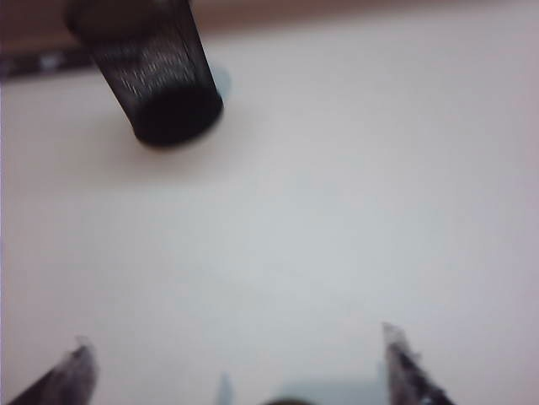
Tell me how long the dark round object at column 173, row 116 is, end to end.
about 7.6 cm
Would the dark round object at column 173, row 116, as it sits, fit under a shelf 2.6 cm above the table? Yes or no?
no
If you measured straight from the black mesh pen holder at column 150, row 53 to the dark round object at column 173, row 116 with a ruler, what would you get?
about 5.5 cm
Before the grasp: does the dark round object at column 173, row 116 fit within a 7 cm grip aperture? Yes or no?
yes
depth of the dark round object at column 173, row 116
about 30.8 cm
